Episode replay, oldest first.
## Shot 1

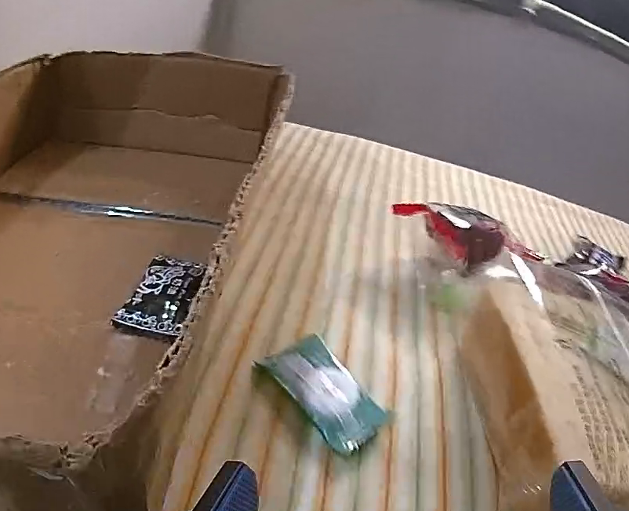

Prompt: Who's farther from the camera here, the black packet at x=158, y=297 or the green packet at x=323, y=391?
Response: It would be the black packet.

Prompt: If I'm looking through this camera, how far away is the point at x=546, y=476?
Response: 0.106m from the camera.

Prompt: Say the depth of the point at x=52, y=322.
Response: Its depth is about 0.155m.

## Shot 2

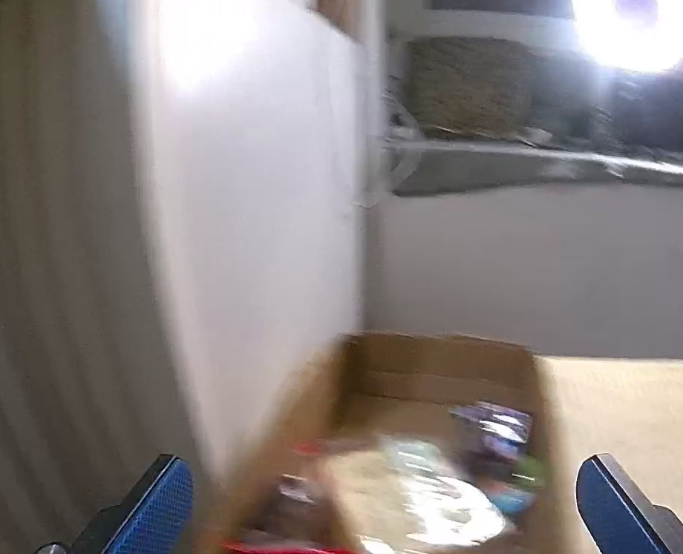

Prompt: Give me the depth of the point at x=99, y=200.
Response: Depth: 0.212m.

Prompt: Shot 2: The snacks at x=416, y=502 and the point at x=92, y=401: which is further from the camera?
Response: the point at x=92, y=401

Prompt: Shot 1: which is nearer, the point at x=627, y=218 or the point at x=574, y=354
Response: Pretty sure it's the point at x=574, y=354.

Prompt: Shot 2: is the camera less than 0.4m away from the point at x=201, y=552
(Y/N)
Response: Y

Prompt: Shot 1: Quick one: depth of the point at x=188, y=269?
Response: The point at x=188, y=269 sits about 0.190m away.

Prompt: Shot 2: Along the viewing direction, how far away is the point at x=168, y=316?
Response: Maybe 0.228m.

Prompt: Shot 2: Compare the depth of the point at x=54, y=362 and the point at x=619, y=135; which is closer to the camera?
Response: The point at x=54, y=362 is nearer.

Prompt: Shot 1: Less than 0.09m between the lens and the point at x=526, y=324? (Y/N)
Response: N

